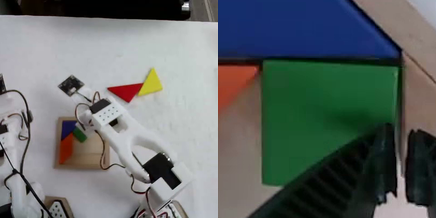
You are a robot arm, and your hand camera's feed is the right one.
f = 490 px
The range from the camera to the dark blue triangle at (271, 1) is 5.0 inches.
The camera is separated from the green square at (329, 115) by 5.2 inches.
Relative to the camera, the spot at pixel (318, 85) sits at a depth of 5.1 inches.
